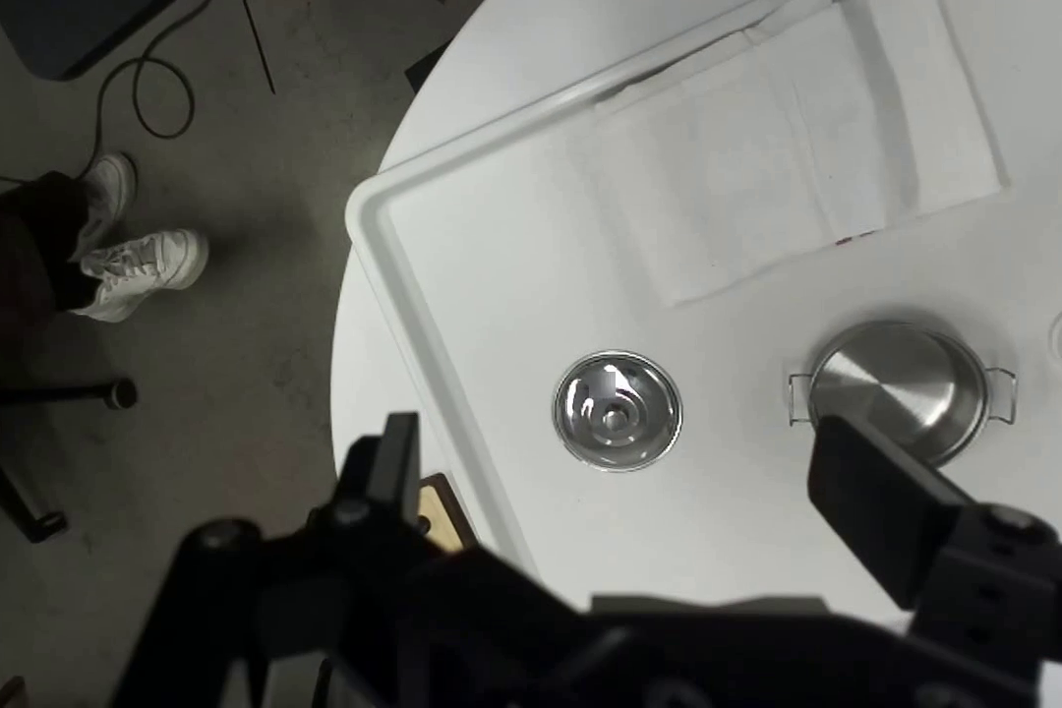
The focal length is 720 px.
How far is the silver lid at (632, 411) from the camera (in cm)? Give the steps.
True span ~ 9.3 cm
Opposite edges: (553, 411), (679, 411)
Span in the image = 679 - 553 = 126 px
Distance = focal length * true span / span in the image = 720 * 9.3 / 126 = 53.1 cm
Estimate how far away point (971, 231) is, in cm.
44.5
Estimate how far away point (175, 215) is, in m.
1.392
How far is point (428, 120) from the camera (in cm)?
50.9
